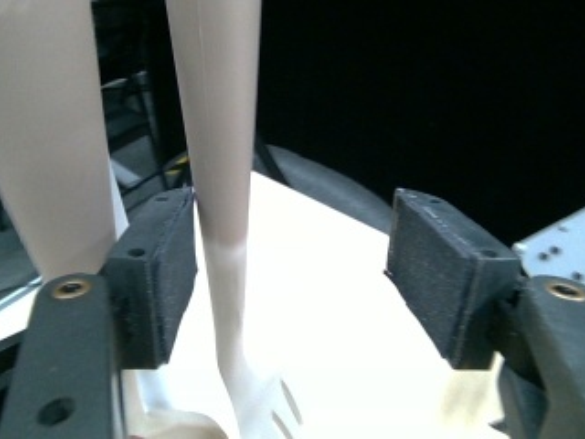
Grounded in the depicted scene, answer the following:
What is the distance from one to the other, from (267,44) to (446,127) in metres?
0.671

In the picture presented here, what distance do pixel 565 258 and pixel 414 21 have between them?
1.027m

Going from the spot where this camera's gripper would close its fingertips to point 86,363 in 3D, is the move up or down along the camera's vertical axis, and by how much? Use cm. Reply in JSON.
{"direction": "down", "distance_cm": 1.8}

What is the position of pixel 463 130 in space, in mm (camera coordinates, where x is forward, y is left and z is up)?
(1177, -491, 256)

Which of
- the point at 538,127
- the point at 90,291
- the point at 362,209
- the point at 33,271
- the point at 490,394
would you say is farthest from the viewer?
the point at 362,209

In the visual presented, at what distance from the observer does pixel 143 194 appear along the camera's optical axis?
151.8 cm

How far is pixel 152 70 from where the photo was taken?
125.3 centimetres

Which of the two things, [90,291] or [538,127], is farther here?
[538,127]

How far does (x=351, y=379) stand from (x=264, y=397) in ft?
0.295

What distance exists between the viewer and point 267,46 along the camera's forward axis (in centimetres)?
140.1

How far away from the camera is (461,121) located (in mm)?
1169

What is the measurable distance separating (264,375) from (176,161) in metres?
1.321

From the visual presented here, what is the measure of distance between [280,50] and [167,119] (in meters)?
0.472

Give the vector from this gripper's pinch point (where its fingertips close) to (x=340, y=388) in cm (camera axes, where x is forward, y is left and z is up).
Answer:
(27.9, -4.4, -16.4)

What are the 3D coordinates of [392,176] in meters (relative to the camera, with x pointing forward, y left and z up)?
(1.411, -0.345, 0.150)

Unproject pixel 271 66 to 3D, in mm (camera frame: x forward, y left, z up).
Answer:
(1436, 78, 554)

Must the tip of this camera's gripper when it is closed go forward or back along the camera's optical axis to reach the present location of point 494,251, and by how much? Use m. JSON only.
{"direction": "back", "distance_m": 0.028}

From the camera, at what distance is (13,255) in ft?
4.111

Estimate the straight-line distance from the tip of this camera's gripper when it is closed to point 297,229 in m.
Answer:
0.447

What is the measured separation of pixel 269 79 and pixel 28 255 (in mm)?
1041

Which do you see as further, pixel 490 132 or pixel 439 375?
pixel 490 132

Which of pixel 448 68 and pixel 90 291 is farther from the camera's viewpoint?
pixel 448 68

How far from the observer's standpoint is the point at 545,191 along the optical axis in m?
1.138

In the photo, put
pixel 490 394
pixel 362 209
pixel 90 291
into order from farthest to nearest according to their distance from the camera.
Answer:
pixel 362 209, pixel 490 394, pixel 90 291

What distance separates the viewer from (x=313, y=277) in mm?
494

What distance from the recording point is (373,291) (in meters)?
0.488

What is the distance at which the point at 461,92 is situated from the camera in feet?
3.686
